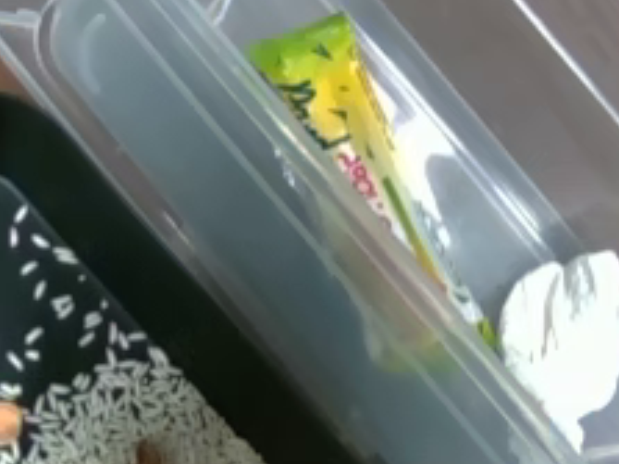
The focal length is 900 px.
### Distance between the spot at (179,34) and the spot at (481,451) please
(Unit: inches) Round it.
6in.

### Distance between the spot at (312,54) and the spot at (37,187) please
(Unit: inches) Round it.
5in.

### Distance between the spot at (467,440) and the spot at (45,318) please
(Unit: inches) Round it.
6in.

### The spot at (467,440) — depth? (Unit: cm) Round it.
28cm.

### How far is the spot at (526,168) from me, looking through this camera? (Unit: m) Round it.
0.39m.

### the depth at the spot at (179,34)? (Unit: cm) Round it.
24cm.

